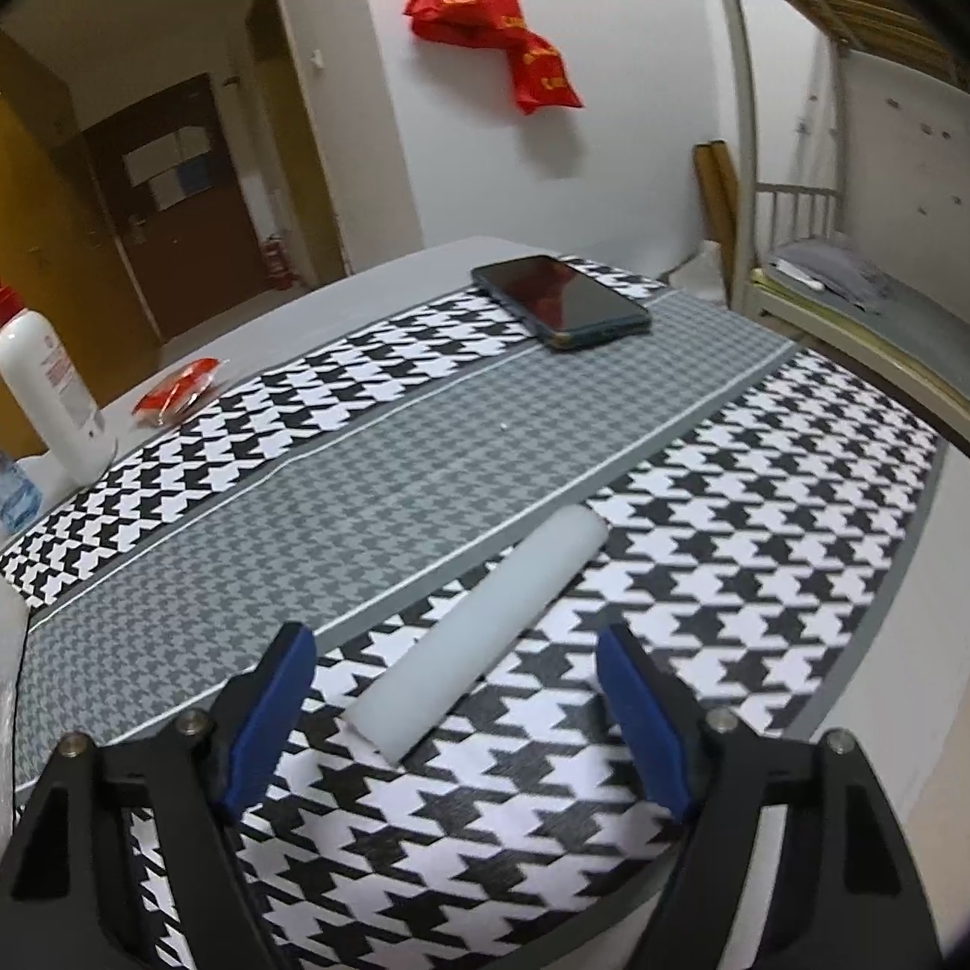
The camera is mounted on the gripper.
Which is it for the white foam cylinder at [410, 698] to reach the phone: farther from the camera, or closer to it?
farther

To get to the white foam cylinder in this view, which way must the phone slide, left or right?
left

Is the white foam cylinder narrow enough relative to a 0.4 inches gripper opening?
No

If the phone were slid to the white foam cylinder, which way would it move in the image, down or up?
down

